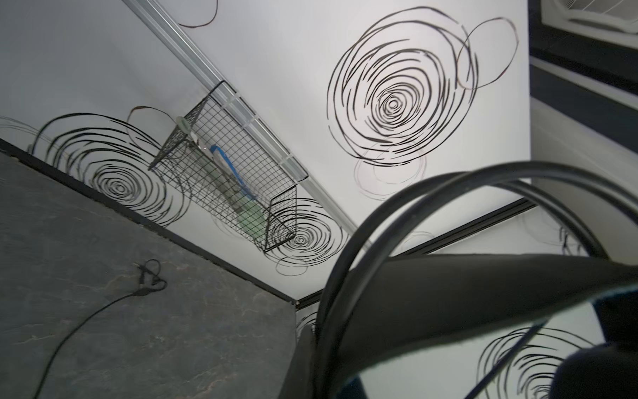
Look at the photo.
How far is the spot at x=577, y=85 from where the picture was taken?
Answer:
68.5 inches
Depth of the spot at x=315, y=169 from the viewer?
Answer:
24.1 inches
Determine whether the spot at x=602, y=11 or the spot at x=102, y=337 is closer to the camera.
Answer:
the spot at x=102, y=337
